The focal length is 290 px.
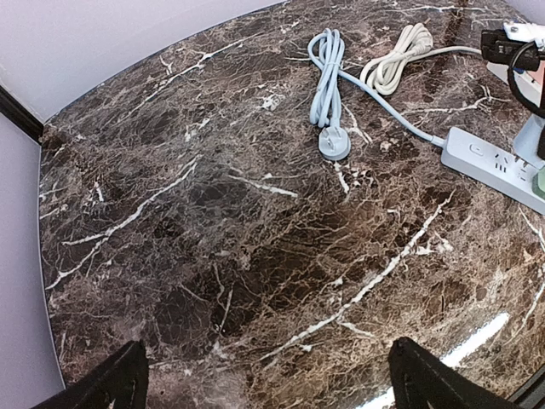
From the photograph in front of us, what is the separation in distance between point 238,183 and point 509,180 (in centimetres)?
32.2

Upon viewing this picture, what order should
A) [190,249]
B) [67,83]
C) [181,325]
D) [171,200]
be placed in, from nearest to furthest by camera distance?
[181,325]
[190,249]
[171,200]
[67,83]

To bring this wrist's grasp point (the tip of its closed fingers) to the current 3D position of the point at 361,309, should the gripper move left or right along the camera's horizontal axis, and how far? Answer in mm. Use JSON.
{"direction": "right", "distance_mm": 90}

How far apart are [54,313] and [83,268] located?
0.269 ft

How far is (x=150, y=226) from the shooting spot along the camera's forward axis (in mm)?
330

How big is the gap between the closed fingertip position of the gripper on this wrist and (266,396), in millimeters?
198

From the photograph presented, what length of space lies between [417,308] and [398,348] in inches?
7.81

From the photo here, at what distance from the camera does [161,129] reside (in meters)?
0.386

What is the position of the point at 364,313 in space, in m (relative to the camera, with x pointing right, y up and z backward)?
(0.095, -0.105, -0.258)

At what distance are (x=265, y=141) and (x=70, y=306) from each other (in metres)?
0.331

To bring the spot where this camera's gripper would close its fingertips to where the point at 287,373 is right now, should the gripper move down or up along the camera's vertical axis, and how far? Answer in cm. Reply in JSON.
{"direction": "down", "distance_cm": 10.7}

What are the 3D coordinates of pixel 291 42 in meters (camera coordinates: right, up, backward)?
(0.042, 0.262, -0.419)

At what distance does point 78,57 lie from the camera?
0.425 meters

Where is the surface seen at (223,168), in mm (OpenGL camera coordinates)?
(-50, 44, -345)

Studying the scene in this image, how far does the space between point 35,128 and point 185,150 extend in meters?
0.410

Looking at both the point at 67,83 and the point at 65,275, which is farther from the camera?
the point at 67,83

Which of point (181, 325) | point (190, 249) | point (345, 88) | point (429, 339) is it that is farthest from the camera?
point (345, 88)

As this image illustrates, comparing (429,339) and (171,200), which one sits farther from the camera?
(171,200)

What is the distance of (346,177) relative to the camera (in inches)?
12.42

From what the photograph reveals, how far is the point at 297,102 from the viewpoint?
367mm

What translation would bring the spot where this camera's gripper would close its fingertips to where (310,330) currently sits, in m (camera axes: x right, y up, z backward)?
(0.041, -0.065, -0.169)

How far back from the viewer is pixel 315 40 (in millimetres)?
383

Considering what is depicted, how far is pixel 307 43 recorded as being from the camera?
0.413 meters

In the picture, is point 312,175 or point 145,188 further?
point 145,188

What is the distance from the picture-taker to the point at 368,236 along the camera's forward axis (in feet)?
0.940

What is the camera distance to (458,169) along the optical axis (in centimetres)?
29.1

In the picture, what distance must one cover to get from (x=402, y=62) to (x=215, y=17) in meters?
0.361
